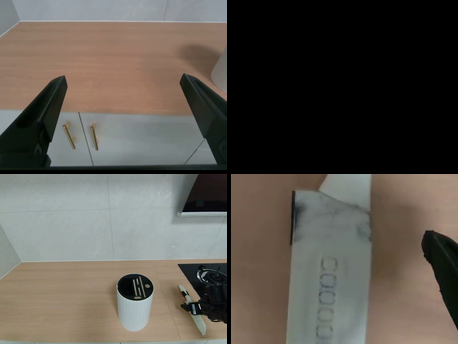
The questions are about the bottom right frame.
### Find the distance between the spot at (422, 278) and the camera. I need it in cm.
16.9 cm

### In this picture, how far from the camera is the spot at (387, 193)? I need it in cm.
16.5 cm

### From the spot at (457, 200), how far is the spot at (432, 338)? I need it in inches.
3.4 in

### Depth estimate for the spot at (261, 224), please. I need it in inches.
6.0 in

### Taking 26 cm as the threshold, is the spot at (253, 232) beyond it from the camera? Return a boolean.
False

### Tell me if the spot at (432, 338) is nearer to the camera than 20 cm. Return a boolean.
True

